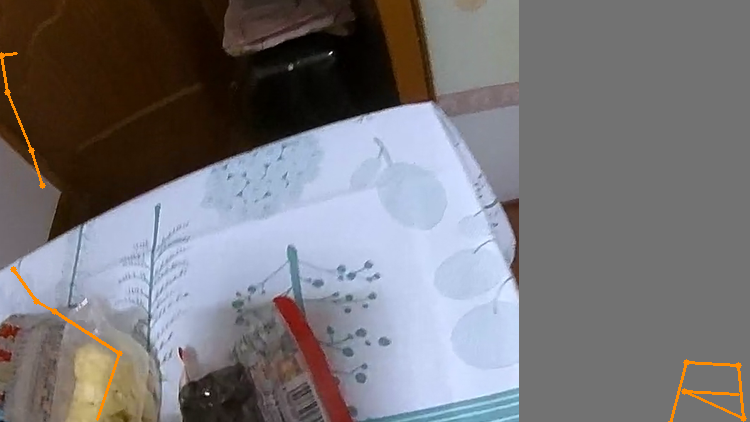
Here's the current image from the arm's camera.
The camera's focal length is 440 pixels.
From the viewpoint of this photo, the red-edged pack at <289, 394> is 19.2 cm away.
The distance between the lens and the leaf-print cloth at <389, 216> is 23.6 cm.
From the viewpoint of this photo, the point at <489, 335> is 17.4 cm away.
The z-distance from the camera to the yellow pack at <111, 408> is 18.0 cm.
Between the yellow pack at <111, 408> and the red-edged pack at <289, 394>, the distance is 8.6 cm.
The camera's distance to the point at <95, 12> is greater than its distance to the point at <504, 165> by 30.9 cm.
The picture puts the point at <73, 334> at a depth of 20.3 cm.
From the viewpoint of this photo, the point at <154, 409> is 21.7 cm away.
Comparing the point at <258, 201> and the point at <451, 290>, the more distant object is the point at <258, 201>.
